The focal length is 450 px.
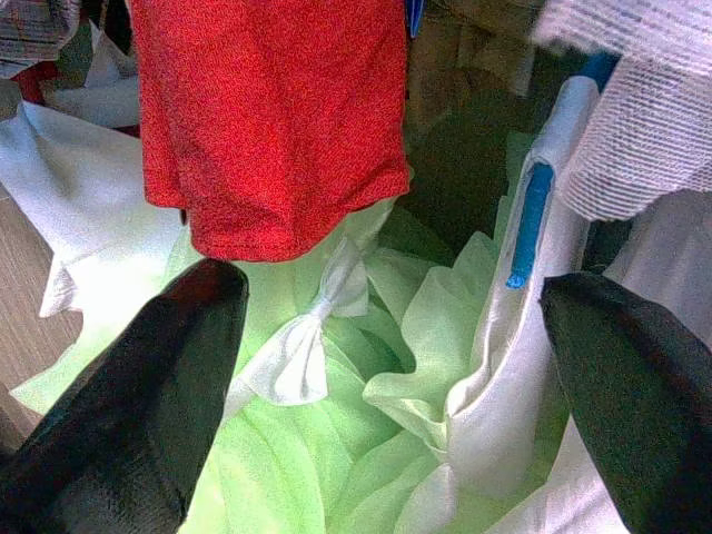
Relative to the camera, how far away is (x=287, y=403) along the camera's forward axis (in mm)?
324

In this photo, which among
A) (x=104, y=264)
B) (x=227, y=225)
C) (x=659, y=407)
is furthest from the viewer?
(x=104, y=264)

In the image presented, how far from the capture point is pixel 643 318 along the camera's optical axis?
0.241ft

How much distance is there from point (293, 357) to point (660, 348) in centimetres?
27.1

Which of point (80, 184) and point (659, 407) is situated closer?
point (659, 407)

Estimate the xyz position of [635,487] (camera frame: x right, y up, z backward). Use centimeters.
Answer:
(4.3, -3.4, -7.0)

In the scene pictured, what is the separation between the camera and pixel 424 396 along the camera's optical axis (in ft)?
0.759

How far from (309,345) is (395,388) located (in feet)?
0.341

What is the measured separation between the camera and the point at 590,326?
8.2 centimetres

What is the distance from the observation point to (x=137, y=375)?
61 millimetres

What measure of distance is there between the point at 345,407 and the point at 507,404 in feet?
0.471

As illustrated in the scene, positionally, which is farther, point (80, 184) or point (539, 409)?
point (539, 409)

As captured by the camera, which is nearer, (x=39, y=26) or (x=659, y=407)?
(x=659, y=407)

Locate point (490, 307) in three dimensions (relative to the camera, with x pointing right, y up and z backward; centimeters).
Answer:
(6.2, -2.0, -20.9)

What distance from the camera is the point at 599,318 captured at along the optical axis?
0.260ft

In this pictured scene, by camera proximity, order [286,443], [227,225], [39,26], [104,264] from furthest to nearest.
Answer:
[286,443], [104,264], [39,26], [227,225]

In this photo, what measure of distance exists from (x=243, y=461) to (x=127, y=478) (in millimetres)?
279

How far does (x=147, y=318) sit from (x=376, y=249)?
32.0 cm

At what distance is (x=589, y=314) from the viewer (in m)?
0.083

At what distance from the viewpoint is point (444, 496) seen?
0.768ft

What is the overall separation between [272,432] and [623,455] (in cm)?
28.0

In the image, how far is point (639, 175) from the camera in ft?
0.302

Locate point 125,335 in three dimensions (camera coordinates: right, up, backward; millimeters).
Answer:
(-34, -10, -67)
